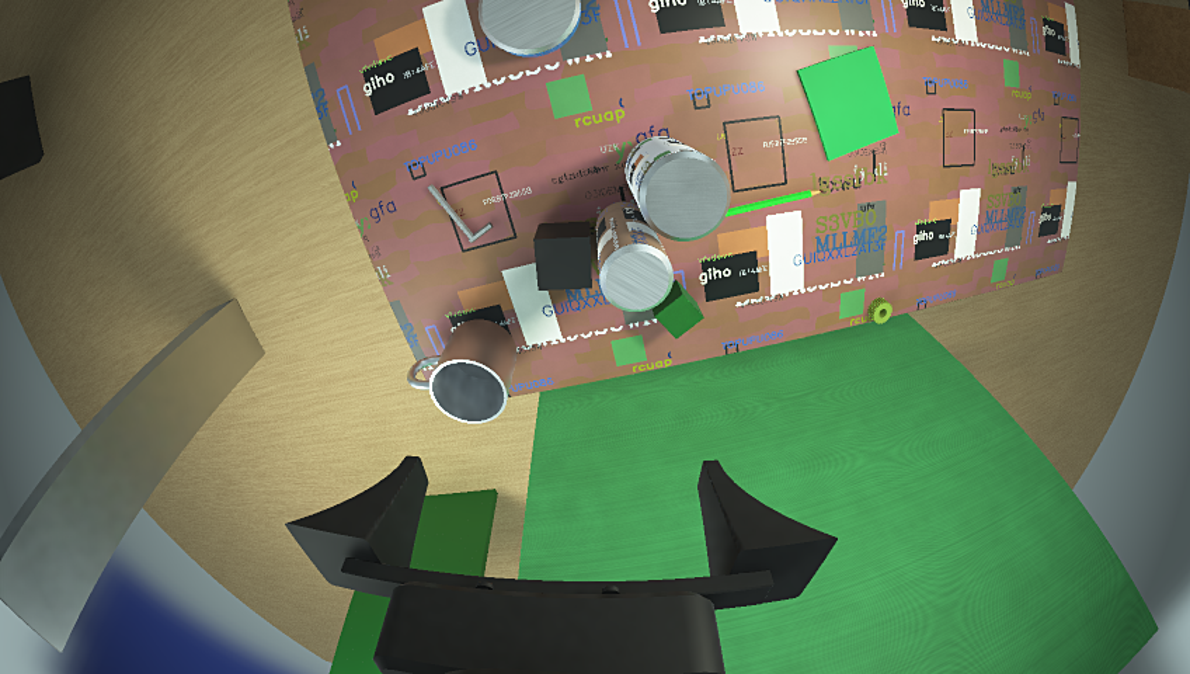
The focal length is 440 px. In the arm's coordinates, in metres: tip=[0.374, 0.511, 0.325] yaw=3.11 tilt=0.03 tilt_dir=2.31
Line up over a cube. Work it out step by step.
Cube: at (563, 256)
Going straight down, the gripper lands at: (574, 240)
Gap right in the image ≈ -0.011 m
Gap up in the image ≈ -0.014 m
Image right, in the arm's axes = (cos(yaw), sin(yaw)) = (cos(3.11), sin(3.11)) = (-1.000, 0.032)
Image up, in the arm's axes = (-sin(yaw), cos(yaw)) = (-0.032, -1.000)
Move = gap right × image right + gap up × image up = -0.011 × (-1.000, 0.032) + (-0.014) × (-0.032, -1.000) = (0.011, 0.014) m
New position = tip + move = (0.374, 0.511) + (0.011, 0.014) = (0.385, 0.525) m
Distance to move = √(0.011² + 0.014²) = 0.018 m
Already lined up (within 0.02 m)? 0.018 < 0.02, so yes
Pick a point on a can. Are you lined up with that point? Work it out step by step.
Can: at (630, 259)
Going straight down, the gripper lands at: (574, 240)
Gap right in the image ≈ 0.041 m
Gap up in the image ≈ 0.014 m, after correcting for the viewing angle (in raw pixels, the point is below the landing spot)
Image right, in the arm's axes = (cos(yaw), sin(yaw)) = (cos(3.11), sin(3.11)) = (-1.000, 0.032)
Image up, in the arm's axes = (-sin(yaw), cos(yaw)) = (-0.032, -1.000)
Move = gap right × image right + gap up × image up = 0.041 × (-1.000, 0.032) + 0.014 × (-0.032, -1.000) = (-0.041, -0.013) m
New position = tip + move = (0.374, 0.511) + (-0.041, -0.013) = (0.333, 0.498) m
Distance to move = √((-0.041)² + (-0.013)²) = 0.043 m
Lined up (within 0.02 m)? 0.043 ≥ 0.02, so no
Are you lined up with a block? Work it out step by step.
Block: at (678, 311)
Going straight down, the gripper lands at: (574, 240)
Gap right in the image ≈ 0.100 m
Gap up in the image ≈ -0.077 m
Image right, in the arm's axes = (cos(yaw), sin(yaw)) = (cos(3.11), sin(3.11)) = (-1.000, 0.032)
Image up, in the arm's axes = (-sin(yaw), cos(yaw)) = (-0.032, -1.000)
Move = gap right × image right + gap up × image up = 0.100 × (-1.000, 0.032) + (-0.077) × (-0.032, -1.000) = (-0.098, 0.080) m
New position = tip + move = (0.374, 0.511) + (-0.098, 0.080) = (0.276, 0.591) m
Distance to move = √((-0.098)² + 0.080²) = 0.127 m
Lined up (within 0.02 m)? 0.127 ≥ 0.02, so no
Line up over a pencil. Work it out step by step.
Pencil: at (771, 202)
Going straight down, the gripper lands at: (574, 240)
Gap right in the image ≈ 0.193 m
Gap up in the image ≈ 0.030 m
Image right, in the arm's axes = (cos(yaw), sin(yaw)) = (cos(3.11), sin(3.11)) = (-1.000, 0.032)
Image up, in the arm's axes = (-sin(yaw), cos(yaw)) = (-0.032, -1.000)
Move = gap right × image right + gap up × image up = 0.193 × (-1.000, 0.032) + 0.030 × (-0.032, -1.000) = (-0.194, -0.024) m
New position = tip + move = (0.374, 0.511) + (-0.194, -0.024) = (0.180, 0.487) m
Distance to move = √((-0.194)² + (-0.024)²) = 0.195 m
Already lined up (within 0.02 m)? 0.195 ≥ 0.02, so no
